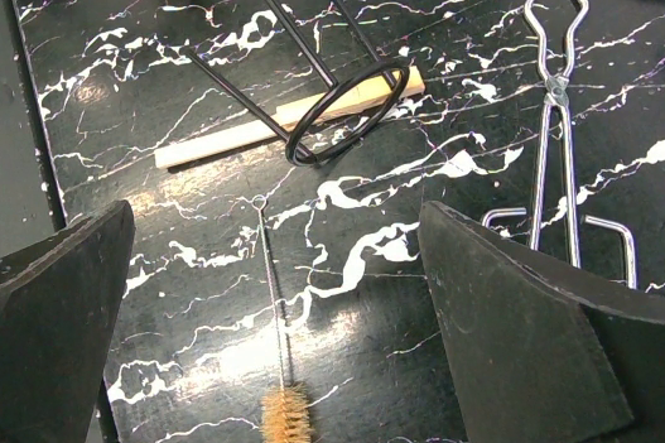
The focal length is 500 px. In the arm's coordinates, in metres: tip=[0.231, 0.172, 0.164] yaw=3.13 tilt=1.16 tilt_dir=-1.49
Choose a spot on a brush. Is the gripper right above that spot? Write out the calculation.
Brush: pixel (284, 427)
Going straight down, the gripper lands at: (335, 252)
Offset right in the image ~ -0.028 m
Offset up in the image ~ -0.092 m
Image right, in the arm's axes = (cos(yaw), sin(yaw)) = (cos(3.13), sin(3.13)) = (-1.000, 0.012)
Image up, in the arm's axes = (-sin(yaw), cos(yaw)) = (-0.012, -1.000)
Move = offset right * image right + offset up * image up = -0.028 * (-1.000, 0.012) + (-0.092) * (-0.012, -1.000) = (0.029, 0.092) m
New position = tip + move = (0.231, 0.172) + (0.029, 0.092) = (0.260, 0.264) m
Distance to move = sqrt(0.029**2 + 0.092**2) = 0.096 m
Lined up (within 0.02 m)? 0.096 >= 0.02, so no
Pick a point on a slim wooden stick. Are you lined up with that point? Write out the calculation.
Slim wooden stick: pixel (371, 92)
Going straight down, the gripper lands at: (335, 252)
Offset right in the image ~ 0.028 m
Offset up in the image ~ 0.091 m
Image right, in the arm's axes = (cos(yaw), sin(yaw)) = (cos(3.13), sin(3.13)) = (-1.000, 0.012)
Image up, in the arm's axes = (-sin(yaw), cos(yaw)) = (-0.012, -1.000)
Move = offset right * image right + offset up * image up = 0.028 * (-1.000, 0.012) + 0.091 * (-0.012, -1.000) = (-0.029, -0.091) m
New position = tip + move = (0.231, 0.172) + (-0.029, -0.091) = (0.202, 0.081) m
Distance to move = sqrt((-0.029)**2 + (-0.091)**2) = 0.096 m
Lined up (within 0.02 m)? 0.096 >= 0.02, so no
